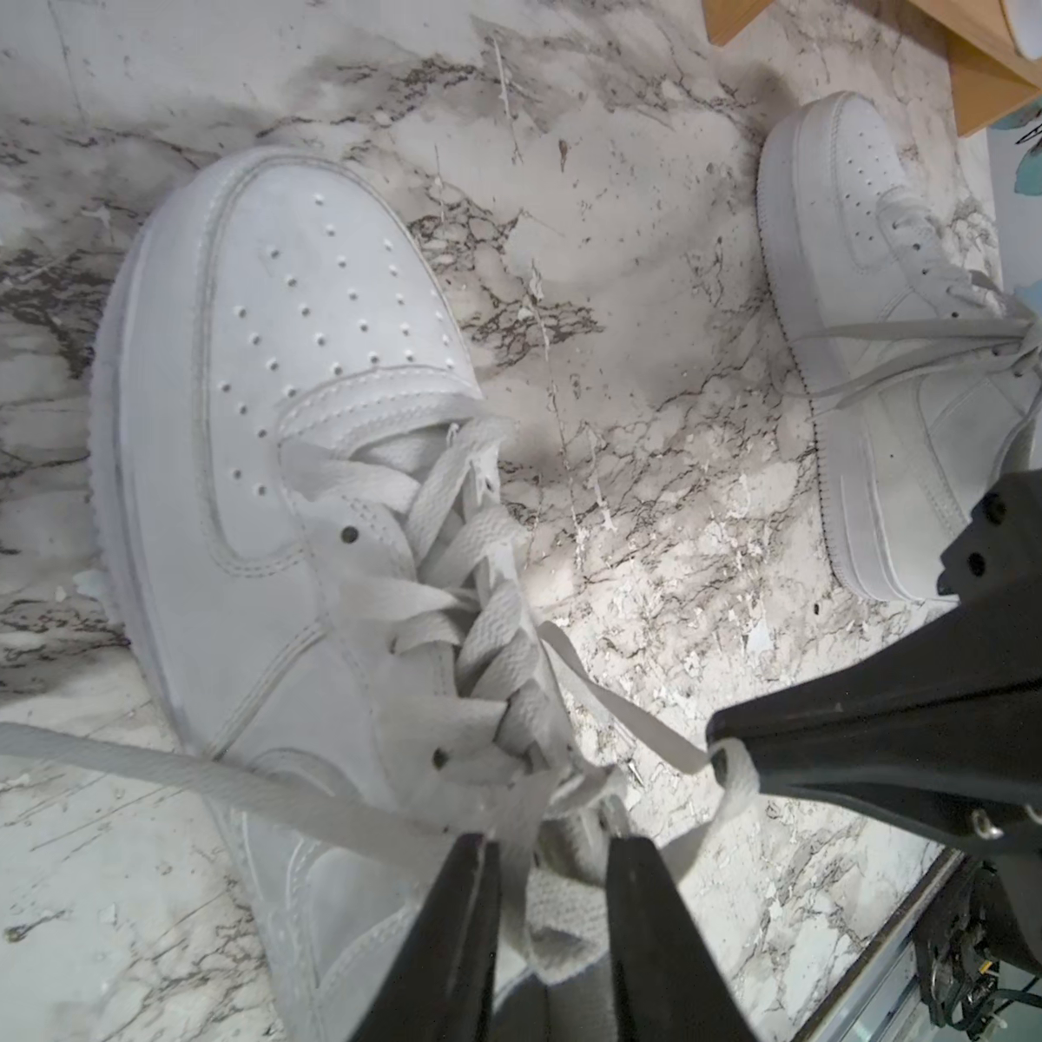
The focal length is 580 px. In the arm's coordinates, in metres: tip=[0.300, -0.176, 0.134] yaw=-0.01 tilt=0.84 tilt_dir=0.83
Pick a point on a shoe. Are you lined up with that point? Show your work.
Shoe: pixel (918, 349)
Spot straight below the gripper: (528, 847)
Error right in the picture ~ 0.267 m
Error up in the picture ~ 0.162 m
Picture right, in the arm's axes = (cos(yaw), sin(yaw)) = (cos(-0.01), sin(-0.01)) = (1.000, -0.010)
Picture up, in the arm's axes = (-sin(yaw), cos(yaw)) = (0.010, 1.000)
Move = error right * picture right + error up * picture up = 0.267 * (1.000, -0.010) + 0.162 * (0.010, 1.000) = (0.269, 0.159) m
Goal = tip + move = (0.300, -0.176) + (0.269, 0.159) = (0.569, -0.017) m
Length of the move = sqrt(0.269**2 + 0.159**2) = 0.312 m
Lined up (within 0.02 m)? 0.312 >= 0.02, so no
